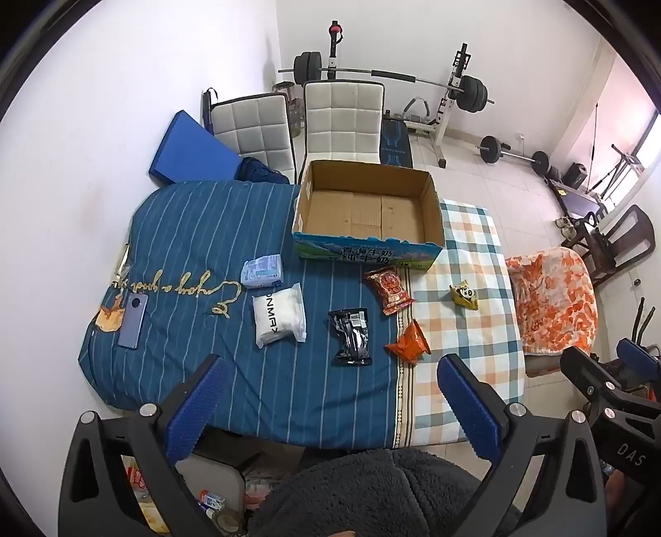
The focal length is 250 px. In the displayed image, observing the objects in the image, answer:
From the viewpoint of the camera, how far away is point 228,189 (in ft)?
2.285

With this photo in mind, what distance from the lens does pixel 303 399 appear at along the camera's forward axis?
473 millimetres

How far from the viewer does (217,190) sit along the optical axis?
0.691 meters

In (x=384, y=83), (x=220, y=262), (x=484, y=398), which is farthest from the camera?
(x=384, y=83)

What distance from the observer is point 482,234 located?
0.656 metres

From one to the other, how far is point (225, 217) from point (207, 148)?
0.455m

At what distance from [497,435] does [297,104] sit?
7.705 ft

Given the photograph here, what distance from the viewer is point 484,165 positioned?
1921mm

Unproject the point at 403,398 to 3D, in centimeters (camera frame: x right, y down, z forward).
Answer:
(14.8, 24.4, 47.6)

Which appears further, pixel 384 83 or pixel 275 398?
pixel 384 83

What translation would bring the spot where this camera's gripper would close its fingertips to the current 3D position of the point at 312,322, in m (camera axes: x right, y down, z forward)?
(-0.044, 0.055, 0.415)

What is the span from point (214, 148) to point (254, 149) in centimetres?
23.9

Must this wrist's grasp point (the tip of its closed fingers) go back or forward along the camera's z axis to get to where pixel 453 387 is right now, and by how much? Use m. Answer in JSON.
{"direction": "back", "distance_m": 0.033}

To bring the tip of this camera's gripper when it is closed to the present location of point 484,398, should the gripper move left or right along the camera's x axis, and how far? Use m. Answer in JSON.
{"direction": "right", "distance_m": 0.058}

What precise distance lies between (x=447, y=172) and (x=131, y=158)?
210.7 cm

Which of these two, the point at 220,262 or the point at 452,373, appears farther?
the point at 220,262

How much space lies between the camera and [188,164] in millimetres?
771

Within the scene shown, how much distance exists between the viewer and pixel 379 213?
670 millimetres

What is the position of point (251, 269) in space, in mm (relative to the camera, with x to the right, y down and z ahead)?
(-187, -28, 565)

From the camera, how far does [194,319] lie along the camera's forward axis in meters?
0.537

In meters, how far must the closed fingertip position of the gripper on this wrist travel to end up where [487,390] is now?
0.080

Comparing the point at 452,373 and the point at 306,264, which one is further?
the point at 306,264

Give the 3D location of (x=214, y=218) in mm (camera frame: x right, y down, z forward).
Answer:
(-336, -179, 651)

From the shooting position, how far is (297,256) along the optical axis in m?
0.617

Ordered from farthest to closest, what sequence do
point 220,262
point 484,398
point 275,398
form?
point 220,262
point 275,398
point 484,398

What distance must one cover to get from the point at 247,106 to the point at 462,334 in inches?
46.94

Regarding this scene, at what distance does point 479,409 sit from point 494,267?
66.9 centimetres
